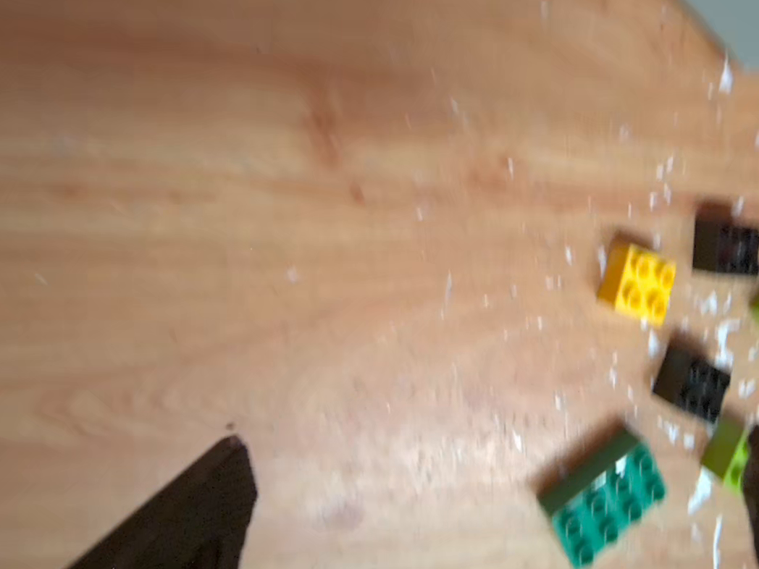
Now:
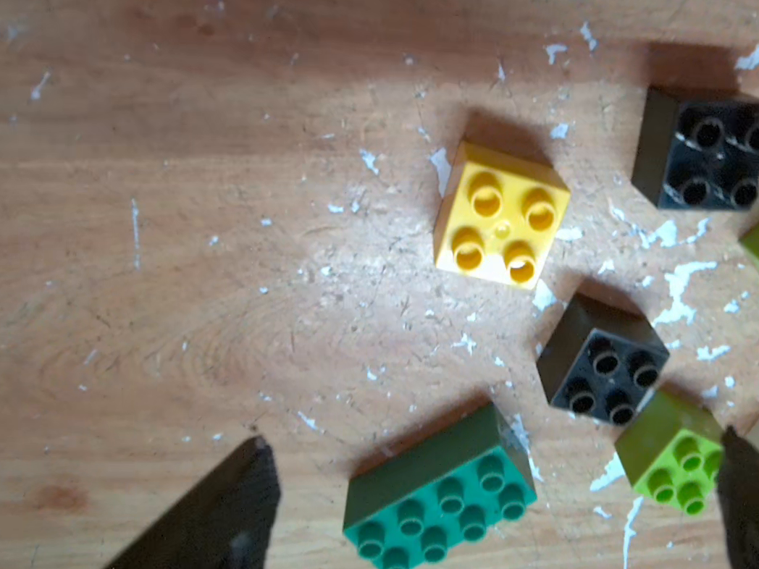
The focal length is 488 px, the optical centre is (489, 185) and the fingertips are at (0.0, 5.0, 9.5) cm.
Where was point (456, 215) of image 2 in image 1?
[626, 275]
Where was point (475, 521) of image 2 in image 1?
[634, 506]
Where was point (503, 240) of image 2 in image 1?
[648, 291]
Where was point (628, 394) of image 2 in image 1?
[714, 398]
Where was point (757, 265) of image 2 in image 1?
out of view
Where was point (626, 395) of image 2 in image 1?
[713, 399]
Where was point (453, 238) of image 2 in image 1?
[625, 289]
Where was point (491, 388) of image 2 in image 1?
[625, 414]
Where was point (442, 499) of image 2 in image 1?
[614, 485]
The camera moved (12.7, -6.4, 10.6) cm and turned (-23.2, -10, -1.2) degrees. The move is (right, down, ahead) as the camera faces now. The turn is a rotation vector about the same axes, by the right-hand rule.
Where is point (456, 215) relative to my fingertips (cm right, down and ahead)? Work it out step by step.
In image 1: (626, 275)
Lens distortion: small
Corrected for the turn = (626, 275) rotated by (23.2, 10, 1.2) degrees = (726, 77)
Parallax in x = 726 - 456 = 270 px
Pixels from centre = 726 - 489 = 237 px
Depth = (focal length * move right - pixels from centre * move ahead) / parallax = (488 * 12.7 - 237 * 10.6) / 270 = (6197.6 - 2512.2) / 270 = 3685.4 / 270 = 13.6 cm
Right of the camera = (x - centre x) * depth / focal length = (456 - 489) * 13.6 / 488 = -0.9 cm
Down from the camera = (y - centre y) * depth / focal length = (215 - 185) * 13.6 / 488 = 0.8 cm
Offset = (right, down, depth) - fingertips = (-0.9, 0.8, 13.6) - (0.0, 5.0, 9.5) = (-0.9, -4.2, 4.1) cm
Between the fingers? no
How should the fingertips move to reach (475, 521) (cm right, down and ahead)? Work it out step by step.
In image 1: (634, 506)
Lens distortion: small
Corrected for the turn = (634, 506) rotated by (23.2, 10, 1.2) degrees = (697, 286)
Parallax in y = 286 - 521 = -235 px
Pixels from centre = 286 - 185 = 101 px
Depth = (focal length * move down - pixels from centre * move ahead) / parallax = (488 * (-6.4) - 101 * 10.6) / (-235) = (-3123.2 - 1070.6) / (-235) = -4193.8 / (-235) = 17.8 cm
Right of the camera ≈ -0.5 cm
Down from the camera ≈ 11.5 cm
Offset = (right, down, depth) - fingertips = (-0.5, 11.5, 17.8) - (0.0, 5.0, 9.5) = (-0.5, 6.5, 8.3) cm
Between the fingers? no
